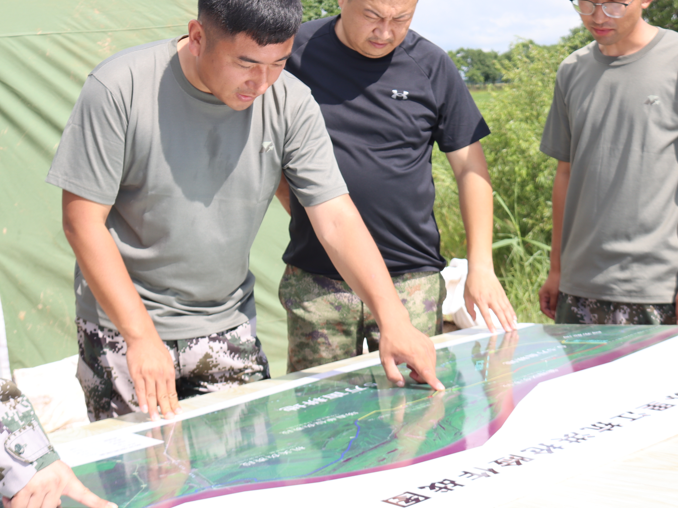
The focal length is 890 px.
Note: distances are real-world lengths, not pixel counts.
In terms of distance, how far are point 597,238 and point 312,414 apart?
118 centimetres

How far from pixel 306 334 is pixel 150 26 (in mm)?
2357

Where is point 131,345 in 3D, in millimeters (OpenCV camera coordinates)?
(-407, 180, 1738)

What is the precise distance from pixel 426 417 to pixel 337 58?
3.84 ft

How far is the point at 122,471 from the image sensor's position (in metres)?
1.42

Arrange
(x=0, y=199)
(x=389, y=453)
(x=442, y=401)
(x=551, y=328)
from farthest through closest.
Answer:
(x=0, y=199) → (x=551, y=328) → (x=442, y=401) → (x=389, y=453)

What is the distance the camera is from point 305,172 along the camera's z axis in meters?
2.01

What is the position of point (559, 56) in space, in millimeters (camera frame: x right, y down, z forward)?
(1412, -1269, 5707)

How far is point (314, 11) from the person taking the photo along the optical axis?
20.2 m

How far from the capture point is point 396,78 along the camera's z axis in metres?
2.43

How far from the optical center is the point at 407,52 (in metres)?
2.48

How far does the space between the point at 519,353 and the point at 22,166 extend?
2.67 metres

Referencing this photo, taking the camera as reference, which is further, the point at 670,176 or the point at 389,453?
the point at 670,176

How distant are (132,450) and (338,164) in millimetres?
1042

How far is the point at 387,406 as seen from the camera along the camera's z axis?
68.1 inches

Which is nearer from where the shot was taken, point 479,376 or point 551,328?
point 479,376

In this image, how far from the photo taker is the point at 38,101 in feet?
12.9

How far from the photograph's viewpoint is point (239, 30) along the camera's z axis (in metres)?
1.76

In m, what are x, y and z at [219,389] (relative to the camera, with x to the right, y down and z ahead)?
(-0.28, 0.31, 2.04)

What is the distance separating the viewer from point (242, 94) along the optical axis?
1.84 m

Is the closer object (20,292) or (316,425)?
(316,425)

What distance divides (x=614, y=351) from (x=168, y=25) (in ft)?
9.79

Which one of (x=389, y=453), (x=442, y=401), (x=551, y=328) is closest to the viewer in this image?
(x=389, y=453)
